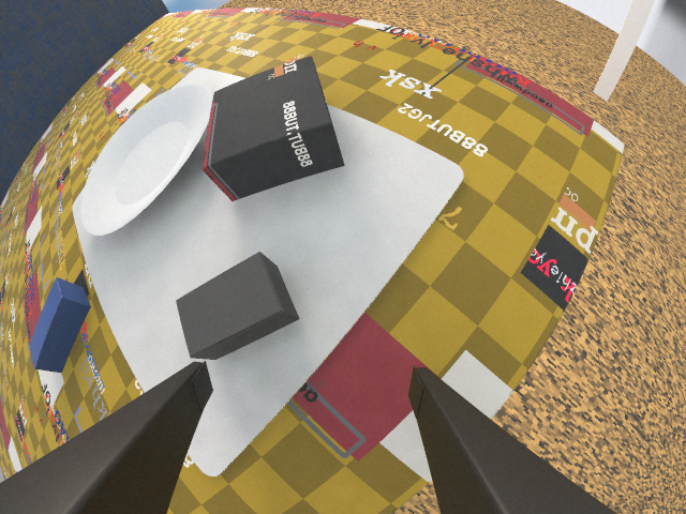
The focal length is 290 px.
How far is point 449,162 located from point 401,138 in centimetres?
3.4

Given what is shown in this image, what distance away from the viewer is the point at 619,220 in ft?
3.061

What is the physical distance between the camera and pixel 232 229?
0.167 metres

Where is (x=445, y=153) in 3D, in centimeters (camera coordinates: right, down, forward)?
(6.3, -6.4, 16.2)

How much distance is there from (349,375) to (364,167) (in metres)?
0.116

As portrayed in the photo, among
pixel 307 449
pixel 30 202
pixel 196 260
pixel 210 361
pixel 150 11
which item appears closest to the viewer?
pixel 307 449

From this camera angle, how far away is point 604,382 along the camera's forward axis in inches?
28.84

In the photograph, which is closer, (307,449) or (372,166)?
(307,449)

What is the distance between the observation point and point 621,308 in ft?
2.655

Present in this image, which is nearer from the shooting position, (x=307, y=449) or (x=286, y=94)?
(x=307, y=449)

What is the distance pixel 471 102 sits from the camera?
174 millimetres

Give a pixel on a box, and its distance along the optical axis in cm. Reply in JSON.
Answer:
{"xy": [270, 131], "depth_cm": 13.9}

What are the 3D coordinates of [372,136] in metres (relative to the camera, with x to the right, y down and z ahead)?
(0.019, -0.078, 0.173)

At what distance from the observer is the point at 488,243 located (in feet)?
0.452

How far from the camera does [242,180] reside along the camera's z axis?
15.8cm

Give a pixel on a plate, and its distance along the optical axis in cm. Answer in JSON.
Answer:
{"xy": [144, 157], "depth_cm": 21.4}

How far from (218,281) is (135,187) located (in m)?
0.159

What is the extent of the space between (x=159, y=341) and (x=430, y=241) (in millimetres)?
173

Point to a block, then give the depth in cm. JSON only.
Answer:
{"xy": [235, 308], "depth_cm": 12.2}

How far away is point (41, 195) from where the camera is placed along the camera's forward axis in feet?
0.956
